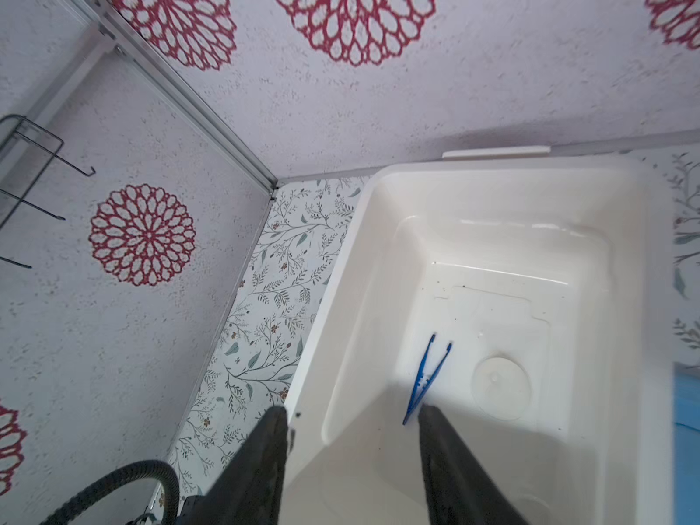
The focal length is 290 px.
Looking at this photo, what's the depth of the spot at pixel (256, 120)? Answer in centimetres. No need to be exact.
I'd say 58 centimetres.
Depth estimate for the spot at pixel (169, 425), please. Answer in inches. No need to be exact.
Approximately 23 inches.
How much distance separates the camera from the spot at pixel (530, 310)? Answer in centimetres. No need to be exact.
Roughly 35 centimetres.
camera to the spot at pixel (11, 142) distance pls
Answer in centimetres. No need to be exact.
37 centimetres, roughly.
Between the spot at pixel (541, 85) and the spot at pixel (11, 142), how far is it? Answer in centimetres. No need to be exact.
Best guess: 68 centimetres.
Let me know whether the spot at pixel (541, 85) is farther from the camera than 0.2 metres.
Yes
